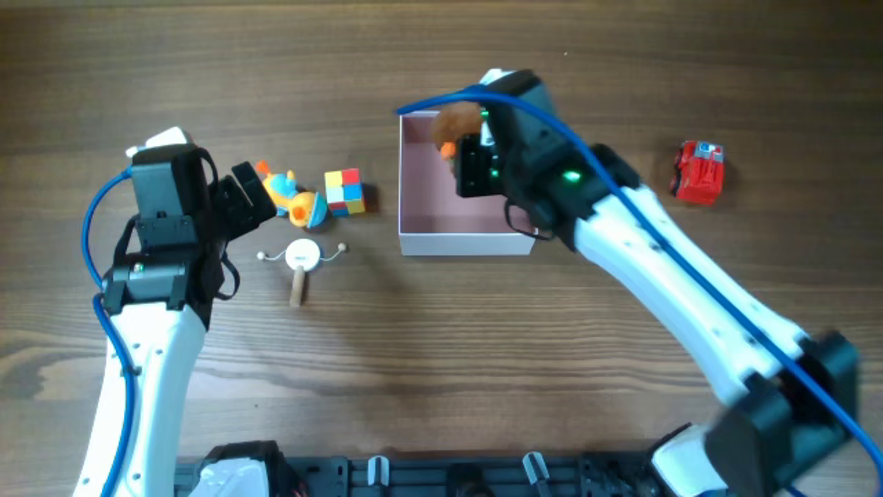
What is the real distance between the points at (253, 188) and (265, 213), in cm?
3.2
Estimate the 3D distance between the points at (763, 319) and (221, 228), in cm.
49.5
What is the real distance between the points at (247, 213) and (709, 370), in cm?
48.6
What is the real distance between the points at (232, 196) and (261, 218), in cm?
4.7
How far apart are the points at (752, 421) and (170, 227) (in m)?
0.481
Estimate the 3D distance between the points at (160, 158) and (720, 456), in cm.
51.6
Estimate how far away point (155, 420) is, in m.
0.448
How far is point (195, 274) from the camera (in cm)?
52.7
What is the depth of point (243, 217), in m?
0.691
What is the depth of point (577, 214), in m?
0.502
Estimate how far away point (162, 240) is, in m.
0.561
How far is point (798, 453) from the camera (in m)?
0.418
